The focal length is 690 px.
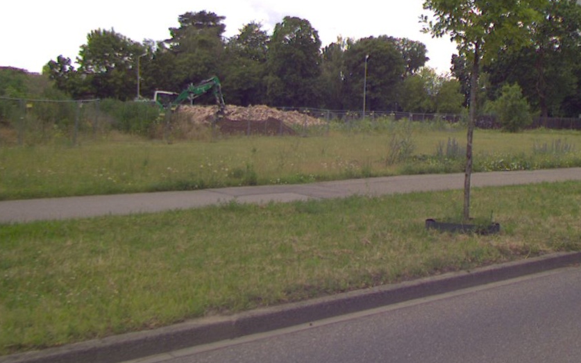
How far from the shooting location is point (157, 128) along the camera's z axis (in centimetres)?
3799

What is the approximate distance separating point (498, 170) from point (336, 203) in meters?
9.02

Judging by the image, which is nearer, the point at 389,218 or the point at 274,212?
the point at 389,218

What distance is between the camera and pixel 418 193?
1274cm

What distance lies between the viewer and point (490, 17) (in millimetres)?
8320

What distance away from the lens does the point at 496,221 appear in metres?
9.65

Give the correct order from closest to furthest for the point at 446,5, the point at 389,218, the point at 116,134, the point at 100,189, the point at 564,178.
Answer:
the point at 446,5 < the point at 389,218 < the point at 100,189 < the point at 564,178 < the point at 116,134

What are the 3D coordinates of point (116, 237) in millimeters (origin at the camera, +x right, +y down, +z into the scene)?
(-2004, 614, 8277)

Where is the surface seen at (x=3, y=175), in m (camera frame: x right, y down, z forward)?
(-5.61, -0.15, 14.12)

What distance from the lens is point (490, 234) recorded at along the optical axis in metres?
8.31

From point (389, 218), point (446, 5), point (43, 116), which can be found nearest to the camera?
point (446, 5)

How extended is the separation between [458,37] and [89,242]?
16.3 feet

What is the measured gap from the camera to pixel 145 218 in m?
9.80

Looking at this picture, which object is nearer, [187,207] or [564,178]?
[187,207]

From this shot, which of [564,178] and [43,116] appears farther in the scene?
[43,116]

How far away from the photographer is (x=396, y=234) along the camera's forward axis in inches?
335

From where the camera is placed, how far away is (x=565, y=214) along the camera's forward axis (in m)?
10.5

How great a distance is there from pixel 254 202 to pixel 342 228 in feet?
8.63

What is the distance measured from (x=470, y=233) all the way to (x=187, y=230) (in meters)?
3.46

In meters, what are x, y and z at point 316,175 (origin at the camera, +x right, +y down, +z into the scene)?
(0.62, -0.15, 15.93)

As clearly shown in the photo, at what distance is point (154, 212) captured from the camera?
10242 millimetres

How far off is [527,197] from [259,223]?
5920 mm

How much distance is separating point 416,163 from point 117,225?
10199 mm
